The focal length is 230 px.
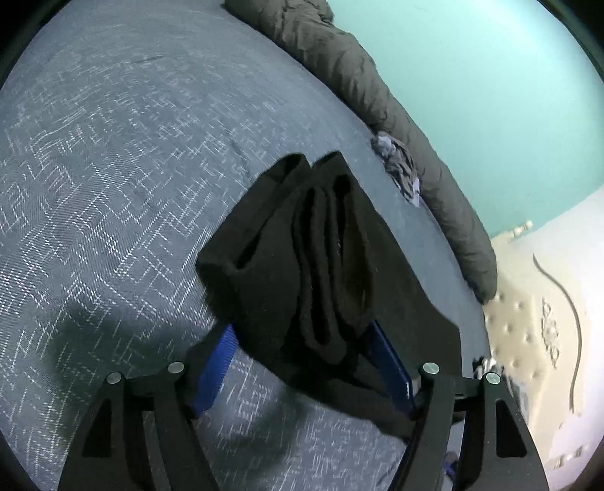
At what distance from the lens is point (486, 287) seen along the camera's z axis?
0.87 metres

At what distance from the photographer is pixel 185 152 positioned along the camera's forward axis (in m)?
0.13

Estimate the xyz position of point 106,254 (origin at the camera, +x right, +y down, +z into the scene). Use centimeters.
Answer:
(-9.1, -0.1, 8.0)

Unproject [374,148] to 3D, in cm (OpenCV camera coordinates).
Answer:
(18.7, -28.3, 53.5)

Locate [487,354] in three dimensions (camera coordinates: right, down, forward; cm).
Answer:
(87.2, 45.4, 76.3)

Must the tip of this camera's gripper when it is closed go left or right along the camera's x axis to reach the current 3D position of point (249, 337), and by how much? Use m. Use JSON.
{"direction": "left", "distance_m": 0.027}

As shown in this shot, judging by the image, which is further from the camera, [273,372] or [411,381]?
[273,372]

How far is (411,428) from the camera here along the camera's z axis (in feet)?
0.66

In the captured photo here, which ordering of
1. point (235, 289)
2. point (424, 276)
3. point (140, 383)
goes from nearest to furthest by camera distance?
point (140, 383) < point (235, 289) < point (424, 276)

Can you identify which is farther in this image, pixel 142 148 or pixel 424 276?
pixel 424 276

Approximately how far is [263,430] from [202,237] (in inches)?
4.61

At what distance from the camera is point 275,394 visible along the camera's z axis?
12.0cm

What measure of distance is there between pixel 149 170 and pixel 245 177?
0.249ft

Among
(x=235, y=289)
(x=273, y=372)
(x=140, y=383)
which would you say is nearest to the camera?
(x=140, y=383)

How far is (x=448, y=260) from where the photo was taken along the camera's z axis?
2.411ft

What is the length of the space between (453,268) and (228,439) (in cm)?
91.5

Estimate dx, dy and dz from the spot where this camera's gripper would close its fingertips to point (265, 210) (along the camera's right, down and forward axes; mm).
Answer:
(-24, -66, 21)

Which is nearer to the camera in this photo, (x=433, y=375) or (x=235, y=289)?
(x=433, y=375)

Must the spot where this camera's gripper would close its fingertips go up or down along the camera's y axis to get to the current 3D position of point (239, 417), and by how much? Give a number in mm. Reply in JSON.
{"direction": "down", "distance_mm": 50}

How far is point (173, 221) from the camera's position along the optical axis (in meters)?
0.11

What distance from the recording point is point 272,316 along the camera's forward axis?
4.52 inches

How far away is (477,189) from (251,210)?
4.177ft

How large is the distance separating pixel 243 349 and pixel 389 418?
6.90 inches

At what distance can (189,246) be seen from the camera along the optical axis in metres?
0.12

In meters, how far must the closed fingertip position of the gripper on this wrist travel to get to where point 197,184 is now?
0.10

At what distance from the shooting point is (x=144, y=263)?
9.3 cm

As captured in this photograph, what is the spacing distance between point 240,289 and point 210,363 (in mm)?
38
